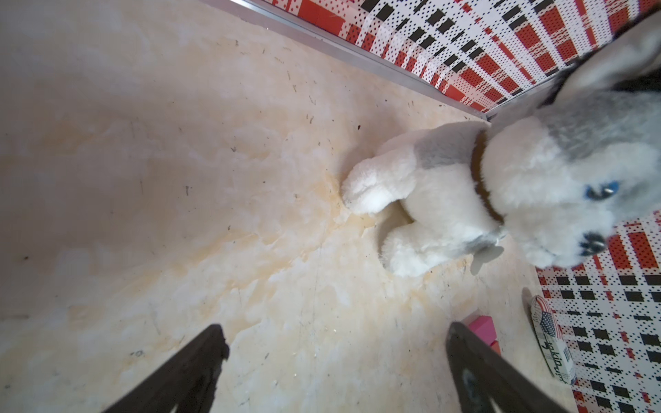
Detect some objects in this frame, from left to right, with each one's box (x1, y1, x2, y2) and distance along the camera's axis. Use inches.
1. gray and white plush husky: [342, 11, 661, 276], 5.3 in
2. pink block: [468, 316, 497, 345], 12.6 in
3. white printed pouch: [530, 295, 577, 384], 16.6 in

